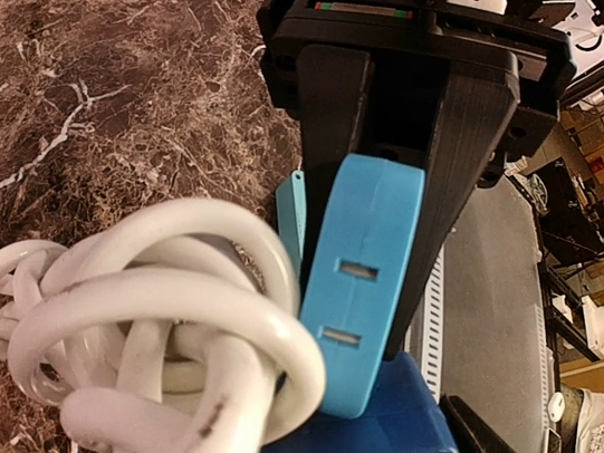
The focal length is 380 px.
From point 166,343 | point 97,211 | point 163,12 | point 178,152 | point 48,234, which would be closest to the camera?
point 166,343

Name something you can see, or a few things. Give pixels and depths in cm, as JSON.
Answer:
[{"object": "light-blue slotted block", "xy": [352, 330], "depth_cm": 7.0}]

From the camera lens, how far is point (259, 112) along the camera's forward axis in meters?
0.40

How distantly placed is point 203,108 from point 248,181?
0.09m

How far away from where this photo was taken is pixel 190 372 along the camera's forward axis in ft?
0.21

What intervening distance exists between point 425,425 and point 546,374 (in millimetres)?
731

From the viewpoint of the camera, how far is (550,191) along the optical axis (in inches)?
119.73

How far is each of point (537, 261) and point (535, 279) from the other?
0.226 feet

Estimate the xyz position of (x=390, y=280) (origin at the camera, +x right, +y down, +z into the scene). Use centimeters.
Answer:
(1.6, 1.0, 7.0)

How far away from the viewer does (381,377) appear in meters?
0.09

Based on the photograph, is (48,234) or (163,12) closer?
(48,234)

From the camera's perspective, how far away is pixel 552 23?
161 millimetres

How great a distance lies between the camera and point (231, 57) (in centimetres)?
41.1

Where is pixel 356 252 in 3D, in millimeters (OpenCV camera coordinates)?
(10, 5, 71)

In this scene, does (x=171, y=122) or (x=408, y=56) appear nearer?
(x=408, y=56)

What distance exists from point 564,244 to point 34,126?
3776 mm

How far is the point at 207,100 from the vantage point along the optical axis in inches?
14.30

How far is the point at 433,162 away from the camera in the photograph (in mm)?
88
